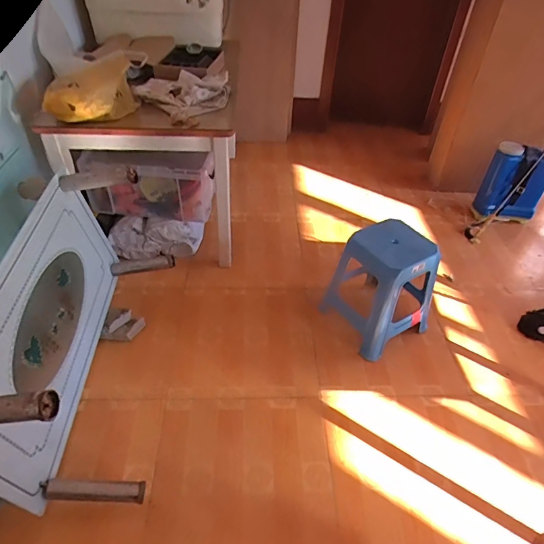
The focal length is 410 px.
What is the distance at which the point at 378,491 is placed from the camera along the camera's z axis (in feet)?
4.433

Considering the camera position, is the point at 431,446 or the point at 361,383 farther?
the point at 361,383

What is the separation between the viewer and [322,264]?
2.157 meters

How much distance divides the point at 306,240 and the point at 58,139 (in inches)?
48.24

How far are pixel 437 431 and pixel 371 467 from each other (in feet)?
0.960

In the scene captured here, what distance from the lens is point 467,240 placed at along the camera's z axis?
2308 millimetres

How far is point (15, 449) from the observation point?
3.634ft

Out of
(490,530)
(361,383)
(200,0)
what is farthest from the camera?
(200,0)

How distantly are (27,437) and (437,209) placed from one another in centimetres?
225.1

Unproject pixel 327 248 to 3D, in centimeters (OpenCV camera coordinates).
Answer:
(29.9, -12.9, 222.9)

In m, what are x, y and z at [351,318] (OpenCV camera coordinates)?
(0.332, 0.197, 1.740)

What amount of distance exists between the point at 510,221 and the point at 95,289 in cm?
226.6

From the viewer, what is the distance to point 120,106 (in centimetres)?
157.6

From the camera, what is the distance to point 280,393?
5.245 ft

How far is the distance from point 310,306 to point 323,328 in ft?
0.454

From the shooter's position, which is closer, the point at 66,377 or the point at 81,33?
the point at 66,377

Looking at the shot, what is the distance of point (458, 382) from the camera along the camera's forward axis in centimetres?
167.0

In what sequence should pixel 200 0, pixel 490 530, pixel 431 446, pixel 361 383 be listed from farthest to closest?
pixel 200 0, pixel 361 383, pixel 431 446, pixel 490 530

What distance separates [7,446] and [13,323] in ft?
1.060

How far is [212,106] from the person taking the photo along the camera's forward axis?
169.1 cm

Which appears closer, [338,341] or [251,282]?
[338,341]

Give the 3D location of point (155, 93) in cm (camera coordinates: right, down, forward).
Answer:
(-47.6, -73.0, 169.6)

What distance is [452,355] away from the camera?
5.770 ft
